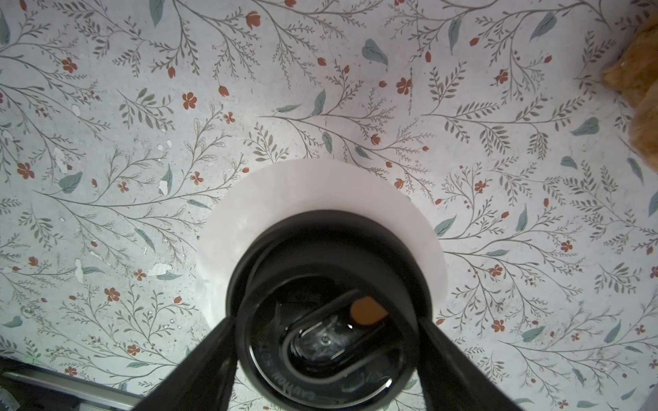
**How far off is the spot at <139, 290> from whoever took this picture?**
Close to 295 millimetres.

**The spot at <499, 334> — depth?**
Roughly 315 millimetres from the viewpoint.

**how far away is the spot at <420, 44> from the camera in this shot**
About 249 millimetres from the camera.

**How much distance separates the camera from the spot at <245, 148>?**
266 millimetres.

**Compute the depth of the spot at <537, 111> in camera coordinates.**
Maybe 263 millimetres.

